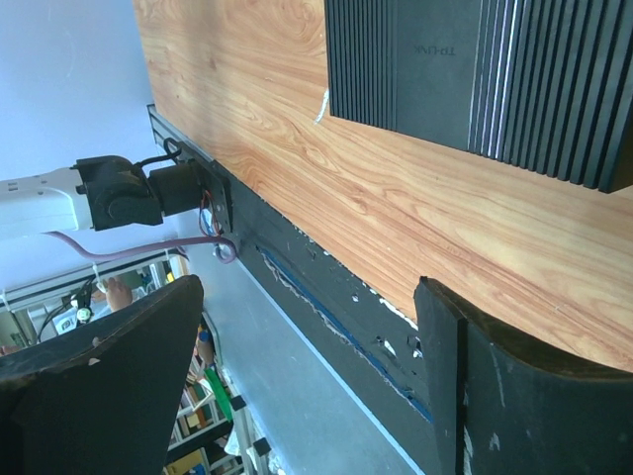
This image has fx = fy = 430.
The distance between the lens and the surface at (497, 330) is 94mm.
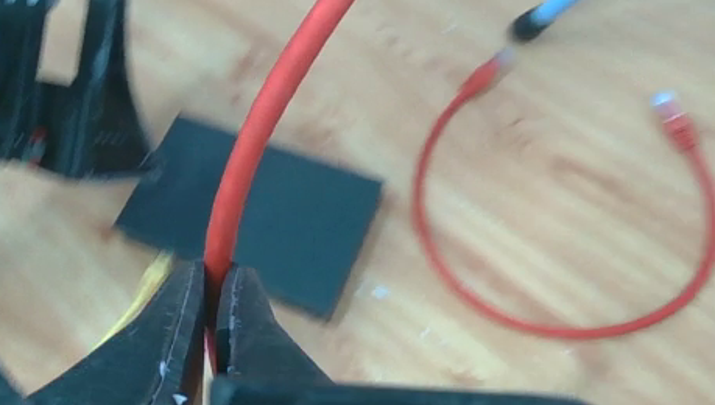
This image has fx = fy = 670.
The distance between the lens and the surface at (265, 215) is 441mm.
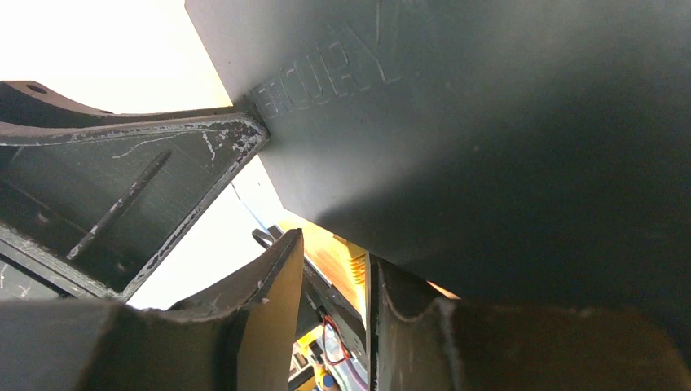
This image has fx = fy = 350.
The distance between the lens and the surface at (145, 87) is 462mm.
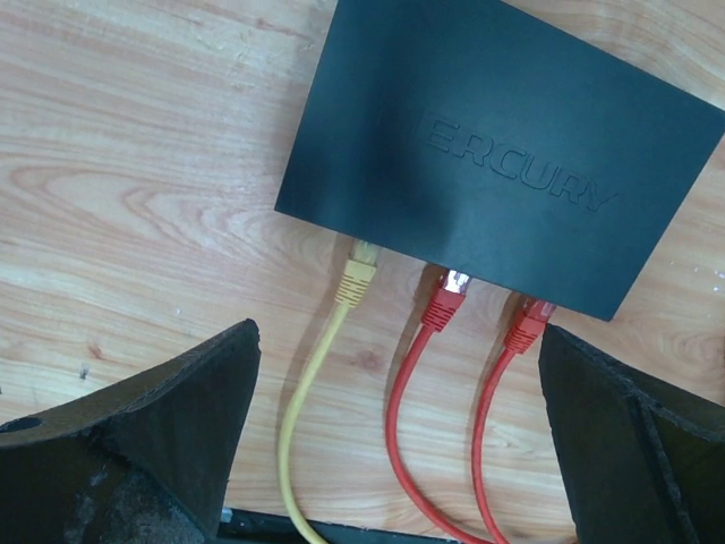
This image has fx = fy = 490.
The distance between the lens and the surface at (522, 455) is 279mm.
